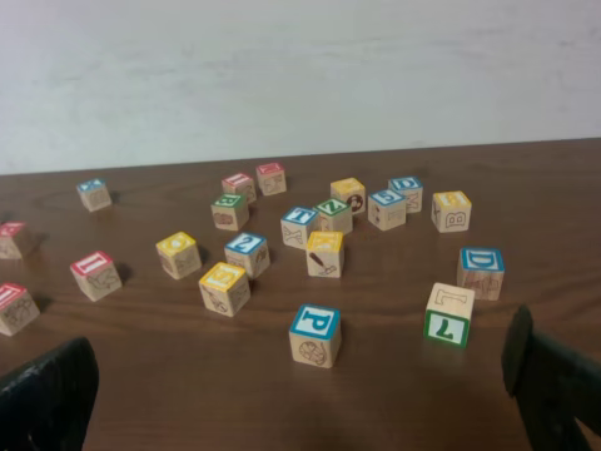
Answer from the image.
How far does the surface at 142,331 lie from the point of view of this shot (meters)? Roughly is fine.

0.34 meters.

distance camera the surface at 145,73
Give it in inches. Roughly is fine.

23 inches.

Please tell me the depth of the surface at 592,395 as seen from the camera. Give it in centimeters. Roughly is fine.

7 centimeters.

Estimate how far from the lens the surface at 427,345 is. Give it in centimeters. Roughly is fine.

30 centimeters.

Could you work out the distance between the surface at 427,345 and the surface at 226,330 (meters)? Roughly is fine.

0.16 meters.

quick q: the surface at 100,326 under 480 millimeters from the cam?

Yes.

